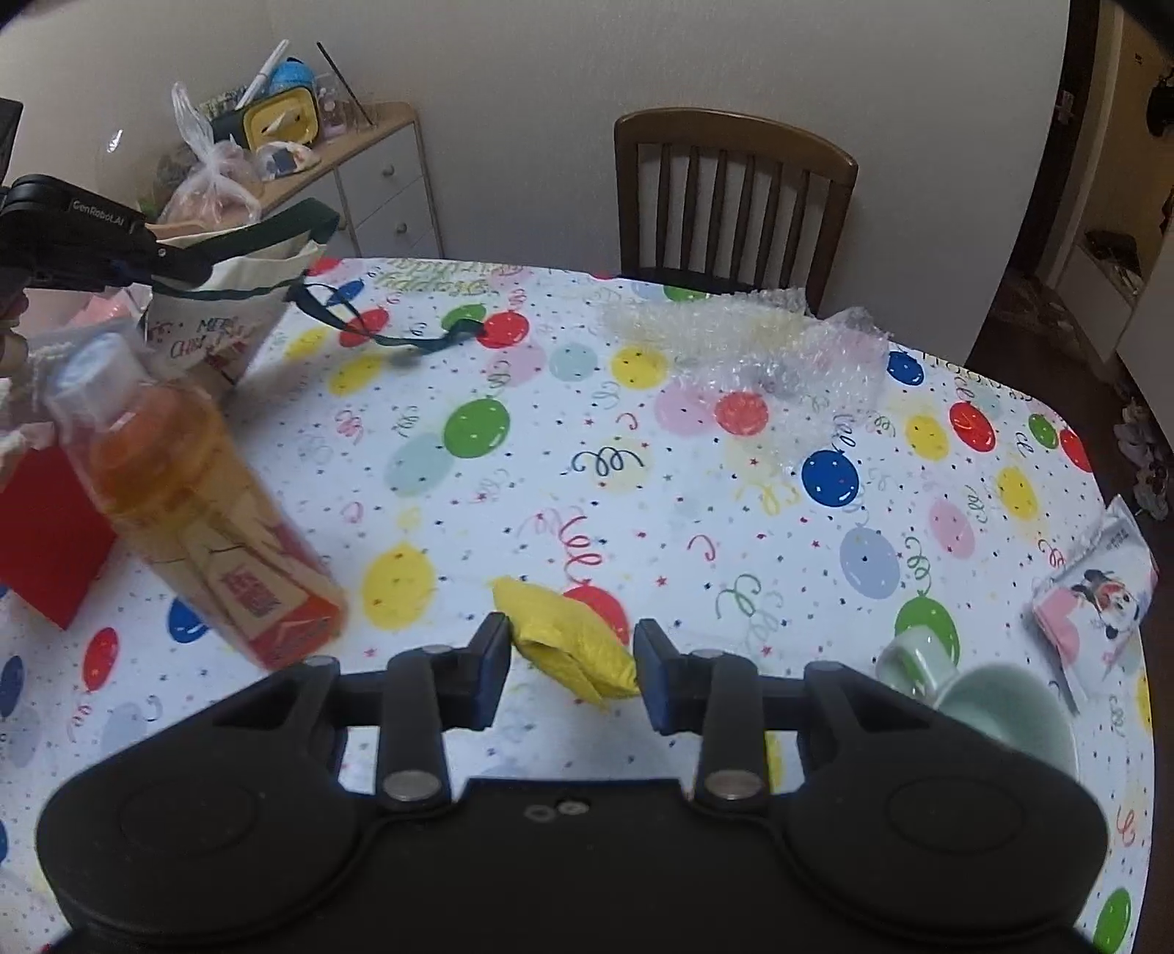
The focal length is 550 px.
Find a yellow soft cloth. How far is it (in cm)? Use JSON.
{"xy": [560, 634], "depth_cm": 14.8}
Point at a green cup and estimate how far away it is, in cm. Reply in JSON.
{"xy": [1000, 700], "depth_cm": 16.0}
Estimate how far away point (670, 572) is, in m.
0.270
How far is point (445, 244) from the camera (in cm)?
114.4
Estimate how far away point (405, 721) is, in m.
0.077
